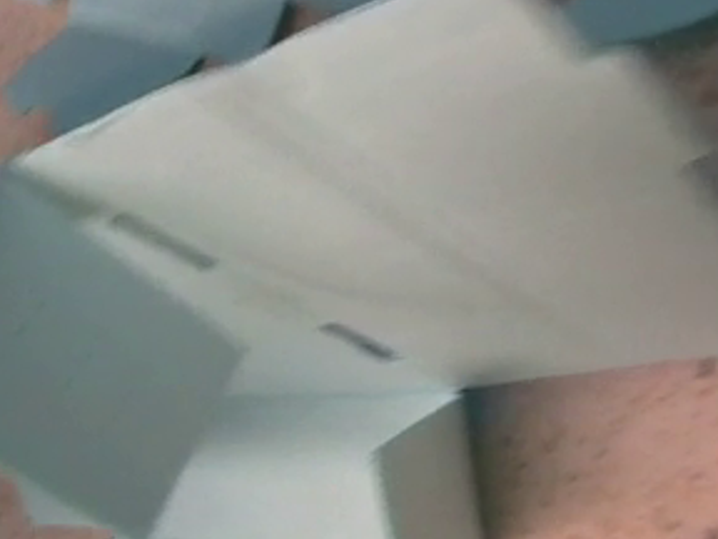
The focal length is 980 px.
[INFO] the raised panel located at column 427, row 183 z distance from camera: 12.6cm
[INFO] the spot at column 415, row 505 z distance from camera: 18.8cm
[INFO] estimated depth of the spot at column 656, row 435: 18.2cm
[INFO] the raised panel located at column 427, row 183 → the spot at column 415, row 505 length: 8.4cm
